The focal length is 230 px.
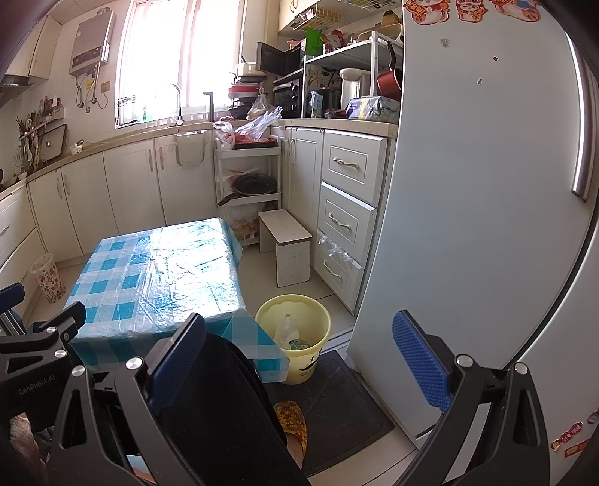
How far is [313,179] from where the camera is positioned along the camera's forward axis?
3.207 feet

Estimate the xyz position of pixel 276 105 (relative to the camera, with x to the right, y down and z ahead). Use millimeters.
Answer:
(-184, -1154, 1569)

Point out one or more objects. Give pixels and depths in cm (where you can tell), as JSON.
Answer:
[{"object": "fridge", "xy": [487, 224], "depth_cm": 26.1}, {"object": "green scrap", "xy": [300, 344]}]

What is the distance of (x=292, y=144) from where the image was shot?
1.095m

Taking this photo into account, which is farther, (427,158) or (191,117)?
(191,117)

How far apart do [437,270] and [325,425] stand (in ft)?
1.818

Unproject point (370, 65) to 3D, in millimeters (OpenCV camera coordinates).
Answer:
(395, -1031, 930)

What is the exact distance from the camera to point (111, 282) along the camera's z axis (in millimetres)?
454

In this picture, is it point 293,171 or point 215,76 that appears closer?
point 293,171

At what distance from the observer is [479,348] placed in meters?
0.290

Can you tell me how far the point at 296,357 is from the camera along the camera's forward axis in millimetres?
553

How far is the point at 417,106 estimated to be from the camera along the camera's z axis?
0.313m

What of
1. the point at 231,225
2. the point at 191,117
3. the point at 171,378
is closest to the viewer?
the point at 171,378

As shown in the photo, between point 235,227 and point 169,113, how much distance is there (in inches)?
47.35

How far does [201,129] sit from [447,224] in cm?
132.0

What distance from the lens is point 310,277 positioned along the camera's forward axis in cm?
121.1

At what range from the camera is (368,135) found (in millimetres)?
621

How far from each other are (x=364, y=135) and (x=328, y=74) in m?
0.973
